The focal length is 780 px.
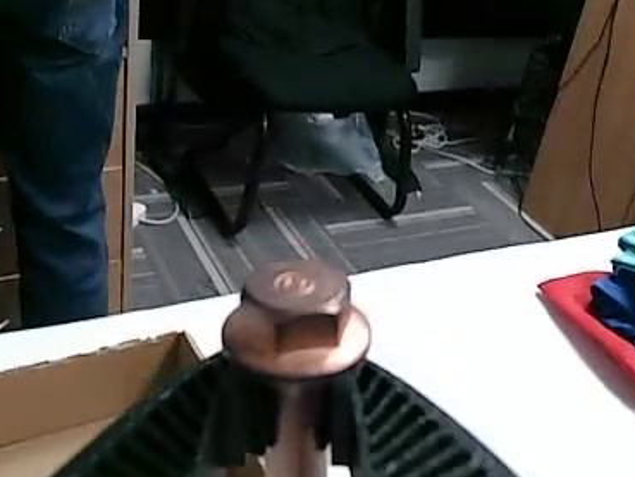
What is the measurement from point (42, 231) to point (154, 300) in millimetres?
649

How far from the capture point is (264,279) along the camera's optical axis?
4.76 inches

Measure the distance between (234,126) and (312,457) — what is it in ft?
6.972

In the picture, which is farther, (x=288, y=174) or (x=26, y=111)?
(x=288, y=174)

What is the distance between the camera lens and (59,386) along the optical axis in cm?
41.3

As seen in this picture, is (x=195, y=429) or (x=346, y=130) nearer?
(x=195, y=429)

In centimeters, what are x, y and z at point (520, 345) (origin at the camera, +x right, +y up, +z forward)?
(14.5, -7.6, 55.1)

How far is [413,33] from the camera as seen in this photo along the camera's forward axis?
1.939 meters

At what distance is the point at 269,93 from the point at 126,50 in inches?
22.11

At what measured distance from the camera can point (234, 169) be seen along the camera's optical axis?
84.37 inches

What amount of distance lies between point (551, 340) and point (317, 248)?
1.330m

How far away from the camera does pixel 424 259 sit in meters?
1.920

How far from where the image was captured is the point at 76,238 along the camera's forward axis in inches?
39.97

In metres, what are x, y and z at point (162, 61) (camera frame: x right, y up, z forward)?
(-0.402, 0.460, 2.019)

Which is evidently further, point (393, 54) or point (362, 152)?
point (362, 152)

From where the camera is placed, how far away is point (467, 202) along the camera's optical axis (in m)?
2.214

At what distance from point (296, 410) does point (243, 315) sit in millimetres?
17

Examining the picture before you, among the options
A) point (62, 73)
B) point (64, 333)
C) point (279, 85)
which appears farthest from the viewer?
point (279, 85)

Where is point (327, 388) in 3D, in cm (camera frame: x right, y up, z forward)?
(0.2, -2.3, 12.0)

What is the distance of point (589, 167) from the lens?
2054 mm

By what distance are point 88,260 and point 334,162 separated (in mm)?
1253

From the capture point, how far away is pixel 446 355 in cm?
53.1

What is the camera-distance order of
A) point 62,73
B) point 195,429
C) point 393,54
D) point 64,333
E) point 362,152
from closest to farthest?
1. point 195,429
2. point 64,333
3. point 62,73
4. point 393,54
5. point 362,152
